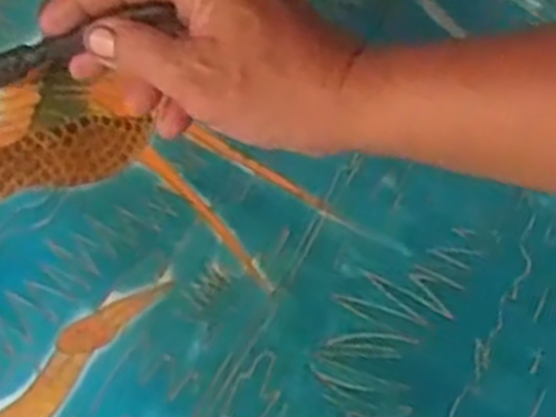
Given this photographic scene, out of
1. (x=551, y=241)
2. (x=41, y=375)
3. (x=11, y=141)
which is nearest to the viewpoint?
(x=41, y=375)

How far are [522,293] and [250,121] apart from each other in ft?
0.734

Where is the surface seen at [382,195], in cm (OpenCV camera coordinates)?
(6.2, -0.7, 54.1)

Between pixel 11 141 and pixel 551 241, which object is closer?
pixel 11 141

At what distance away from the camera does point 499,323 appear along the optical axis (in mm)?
523

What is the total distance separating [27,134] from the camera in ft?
1.655

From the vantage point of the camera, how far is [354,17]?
1.942 ft

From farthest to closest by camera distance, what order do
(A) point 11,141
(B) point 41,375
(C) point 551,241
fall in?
(C) point 551,241
(A) point 11,141
(B) point 41,375

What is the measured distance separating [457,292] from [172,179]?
0.578 feet

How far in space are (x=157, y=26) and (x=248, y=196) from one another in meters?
0.124

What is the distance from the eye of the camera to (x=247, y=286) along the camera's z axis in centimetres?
49.8

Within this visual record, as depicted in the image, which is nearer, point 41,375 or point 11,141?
point 41,375

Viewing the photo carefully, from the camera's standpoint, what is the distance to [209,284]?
0.493 m

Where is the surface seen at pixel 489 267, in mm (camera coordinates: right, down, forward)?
(127, 35, 537)

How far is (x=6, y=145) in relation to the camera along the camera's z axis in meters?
0.498

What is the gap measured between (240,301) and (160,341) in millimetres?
49

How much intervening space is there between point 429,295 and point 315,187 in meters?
0.091

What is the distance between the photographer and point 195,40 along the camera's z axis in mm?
408

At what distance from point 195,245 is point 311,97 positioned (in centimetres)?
13.7

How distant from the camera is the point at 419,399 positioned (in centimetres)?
49.3

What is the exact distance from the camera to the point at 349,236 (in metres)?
0.526

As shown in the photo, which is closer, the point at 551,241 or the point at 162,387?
the point at 162,387

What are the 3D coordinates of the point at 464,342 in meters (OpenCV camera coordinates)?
(0.107, 0.077, 0.514)
